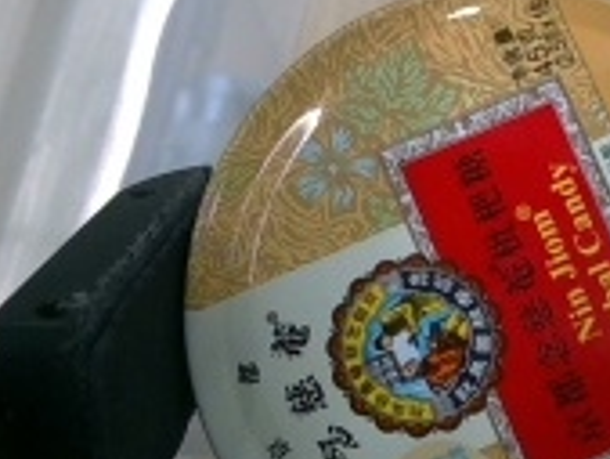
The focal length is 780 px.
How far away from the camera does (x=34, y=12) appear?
250mm

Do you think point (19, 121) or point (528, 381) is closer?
point (528, 381)

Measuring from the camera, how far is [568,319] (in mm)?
76

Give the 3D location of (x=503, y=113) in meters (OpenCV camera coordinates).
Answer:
(0.020, -0.012, 0.077)

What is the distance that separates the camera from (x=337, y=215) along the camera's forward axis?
0.262 ft

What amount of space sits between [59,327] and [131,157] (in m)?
0.17

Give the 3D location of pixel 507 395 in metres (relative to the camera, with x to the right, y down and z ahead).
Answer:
(0.020, 0.017, 0.077)

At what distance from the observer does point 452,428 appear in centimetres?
7.8

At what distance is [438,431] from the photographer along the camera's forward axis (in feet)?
0.26

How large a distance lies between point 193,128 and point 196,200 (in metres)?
0.15

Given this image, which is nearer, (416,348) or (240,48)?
(416,348)

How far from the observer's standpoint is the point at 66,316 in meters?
0.07

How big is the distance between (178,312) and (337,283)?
18 mm

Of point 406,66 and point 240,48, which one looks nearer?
point 406,66

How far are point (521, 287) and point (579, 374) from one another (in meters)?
0.01

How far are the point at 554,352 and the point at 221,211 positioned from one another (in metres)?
0.04

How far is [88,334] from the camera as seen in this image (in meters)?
0.07

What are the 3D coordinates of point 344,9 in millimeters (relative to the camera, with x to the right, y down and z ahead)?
(13, -68, 239)

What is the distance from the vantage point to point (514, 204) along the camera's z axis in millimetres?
77

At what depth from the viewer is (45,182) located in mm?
242

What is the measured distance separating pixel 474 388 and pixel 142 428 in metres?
0.03
